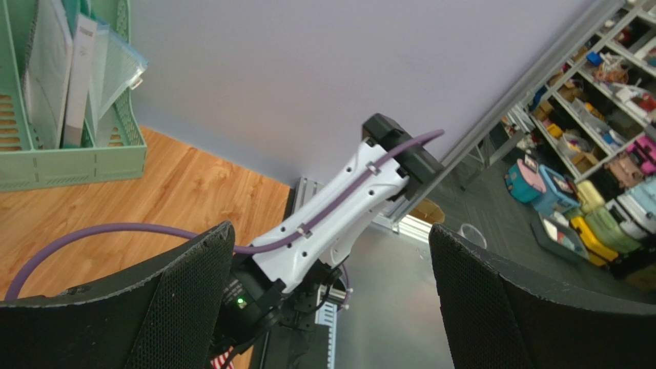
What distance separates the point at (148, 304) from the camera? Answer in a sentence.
The distance between the lens and the point at (148, 304) is 3.1 in.

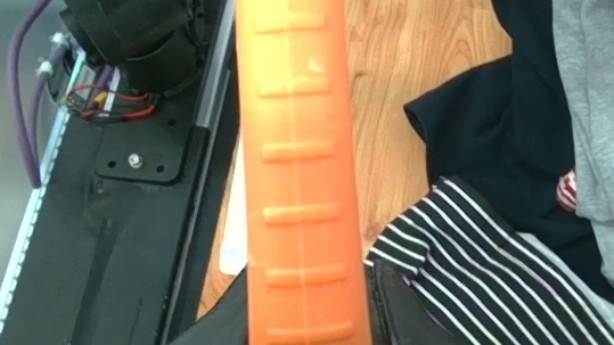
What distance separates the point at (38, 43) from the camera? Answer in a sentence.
The distance between the lens and the point at (38, 43) is 25.5 in.

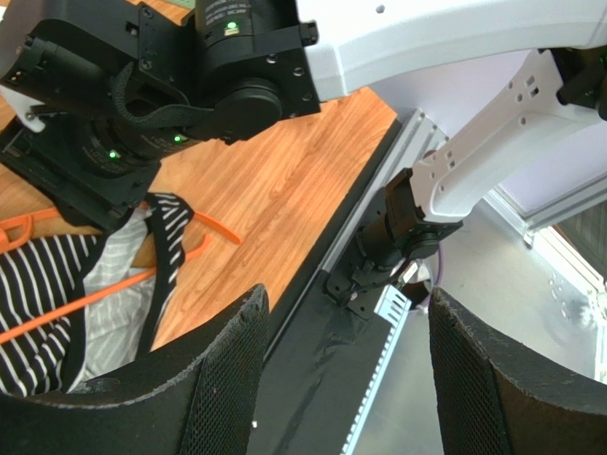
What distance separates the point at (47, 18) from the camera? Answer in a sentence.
The distance between the lens and the point at (47, 18) is 9.0 in.

